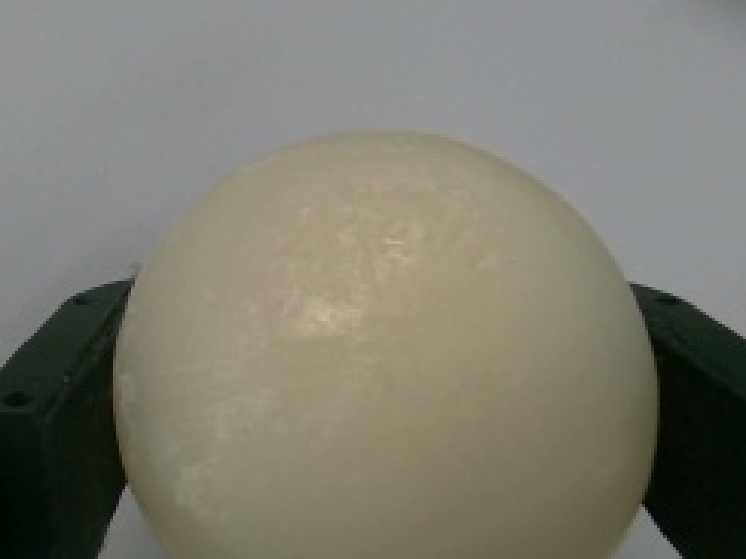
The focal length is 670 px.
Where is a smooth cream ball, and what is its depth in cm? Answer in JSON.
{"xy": [389, 374], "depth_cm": 6.9}
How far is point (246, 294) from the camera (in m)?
0.074
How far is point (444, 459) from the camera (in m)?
0.067
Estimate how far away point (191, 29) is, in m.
0.182
